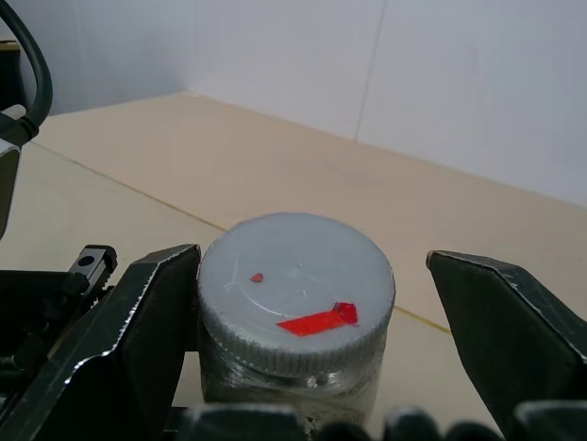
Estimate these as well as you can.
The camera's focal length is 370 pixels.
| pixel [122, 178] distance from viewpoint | 0.437 m |
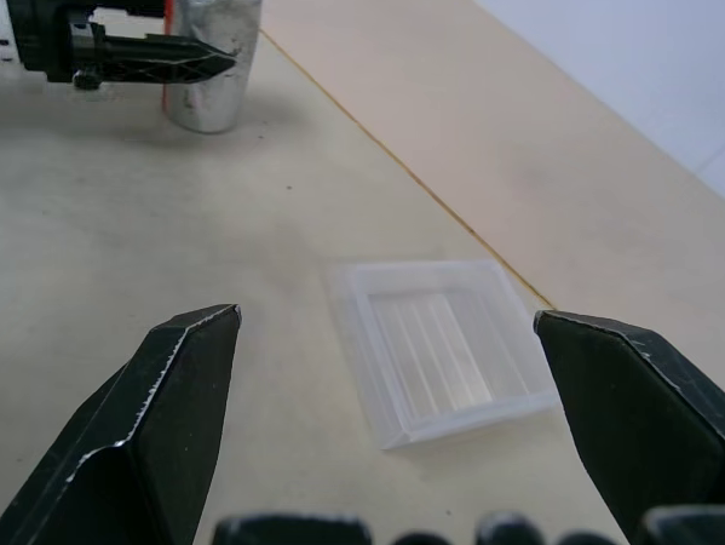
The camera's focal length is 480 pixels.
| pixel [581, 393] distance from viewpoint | 0.087 m |
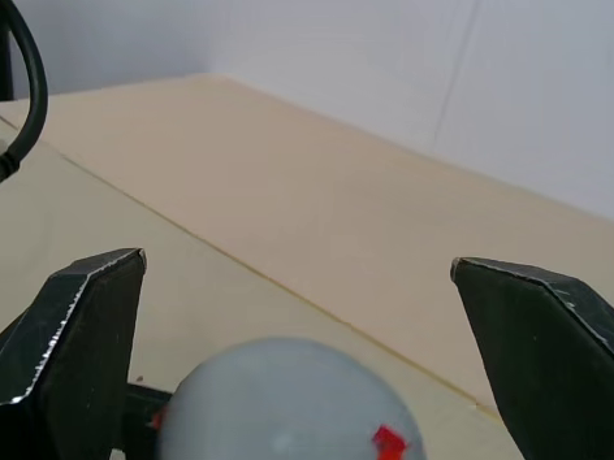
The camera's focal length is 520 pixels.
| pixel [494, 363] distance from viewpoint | 0.092 m |
